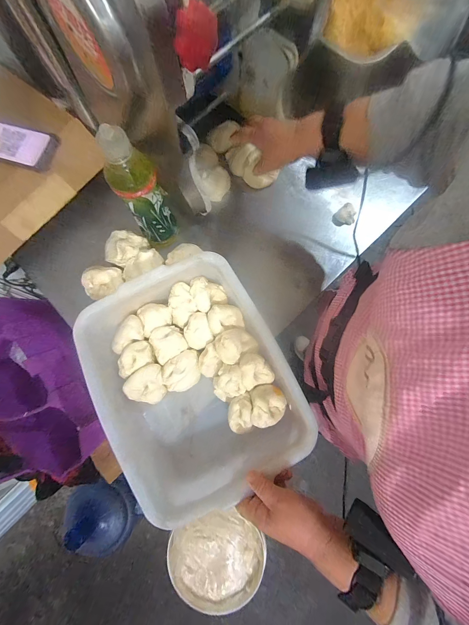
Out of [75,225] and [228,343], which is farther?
[75,225]

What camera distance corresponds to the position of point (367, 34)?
46.8cm

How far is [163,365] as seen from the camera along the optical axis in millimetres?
441

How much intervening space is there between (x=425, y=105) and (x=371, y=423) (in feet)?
1.096

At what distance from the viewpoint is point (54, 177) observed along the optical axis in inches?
19.96

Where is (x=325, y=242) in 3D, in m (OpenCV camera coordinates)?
(0.185, -0.141, 0.529)

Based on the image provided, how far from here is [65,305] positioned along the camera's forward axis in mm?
525

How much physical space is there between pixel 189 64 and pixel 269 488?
1.590 ft

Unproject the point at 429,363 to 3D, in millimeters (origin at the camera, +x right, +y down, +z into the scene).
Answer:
(138, 36, 181)

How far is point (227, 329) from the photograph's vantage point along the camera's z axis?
0.439 meters

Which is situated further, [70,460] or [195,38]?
[70,460]

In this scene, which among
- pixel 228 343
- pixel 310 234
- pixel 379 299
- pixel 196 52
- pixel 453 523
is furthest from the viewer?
pixel 310 234

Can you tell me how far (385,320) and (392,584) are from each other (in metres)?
0.276

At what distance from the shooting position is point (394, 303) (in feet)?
0.700

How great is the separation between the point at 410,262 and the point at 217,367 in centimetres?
31.5

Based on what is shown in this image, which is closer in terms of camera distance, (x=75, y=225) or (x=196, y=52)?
(x=196, y=52)

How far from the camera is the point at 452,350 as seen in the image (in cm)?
16.9

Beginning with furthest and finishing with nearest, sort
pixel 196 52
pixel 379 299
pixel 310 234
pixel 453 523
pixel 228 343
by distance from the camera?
pixel 310 234
pixel 228 343
pixel 196 52
pixel 379 299
pixel 453 523

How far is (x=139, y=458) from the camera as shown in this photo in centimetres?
38.9

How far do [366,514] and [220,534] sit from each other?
748mm

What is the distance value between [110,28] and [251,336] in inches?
15.37

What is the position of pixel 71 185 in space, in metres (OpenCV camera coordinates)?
(-0.324, -0.251, 0.525)

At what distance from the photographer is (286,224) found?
1.795 feet
